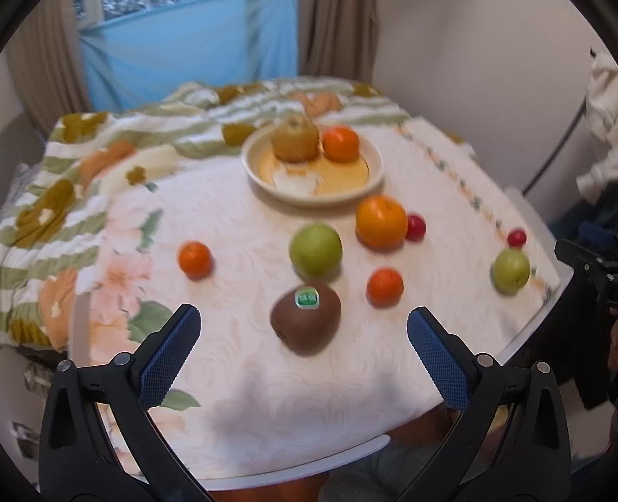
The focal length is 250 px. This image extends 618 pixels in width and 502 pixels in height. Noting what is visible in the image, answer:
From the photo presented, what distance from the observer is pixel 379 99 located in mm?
946

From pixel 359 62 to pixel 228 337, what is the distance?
162.4 centimetres

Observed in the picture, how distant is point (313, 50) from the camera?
107.0 cm

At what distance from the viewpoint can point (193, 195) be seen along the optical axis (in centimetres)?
31.2

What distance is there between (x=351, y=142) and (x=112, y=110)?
1.58 meters

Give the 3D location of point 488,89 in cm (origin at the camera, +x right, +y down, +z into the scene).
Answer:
(68.1, -58.8, 57.8)

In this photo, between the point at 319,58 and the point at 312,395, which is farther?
the point at 319,58

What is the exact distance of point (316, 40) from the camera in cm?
101.4

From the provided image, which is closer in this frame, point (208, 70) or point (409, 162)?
point (409, 162)

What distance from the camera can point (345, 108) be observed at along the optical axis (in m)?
0.88

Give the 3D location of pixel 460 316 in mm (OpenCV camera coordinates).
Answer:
(165, 75, 226)

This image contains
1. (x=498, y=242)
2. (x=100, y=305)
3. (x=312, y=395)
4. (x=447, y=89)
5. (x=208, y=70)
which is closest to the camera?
(x=312, y=395)

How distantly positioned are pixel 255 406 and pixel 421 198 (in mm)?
333

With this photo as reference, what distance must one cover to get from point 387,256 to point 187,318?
0.23 m

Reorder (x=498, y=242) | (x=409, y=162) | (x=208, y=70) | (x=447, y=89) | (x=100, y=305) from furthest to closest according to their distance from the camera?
(x=208, y=70)
(x=447, y=89)
(x=409, y=162)
(x=498, y=242)
(x=100, y=305)

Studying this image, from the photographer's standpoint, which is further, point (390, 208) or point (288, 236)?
point (288, 236)

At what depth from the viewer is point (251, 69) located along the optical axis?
1.18 metres

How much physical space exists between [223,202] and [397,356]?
0.899 ft

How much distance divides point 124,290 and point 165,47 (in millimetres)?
1454

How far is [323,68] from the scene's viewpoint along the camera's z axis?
1.19 metres

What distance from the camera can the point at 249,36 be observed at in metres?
0.99

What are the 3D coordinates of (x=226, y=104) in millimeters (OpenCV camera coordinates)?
(-368, -646, 907)

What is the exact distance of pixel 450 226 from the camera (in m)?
0.30
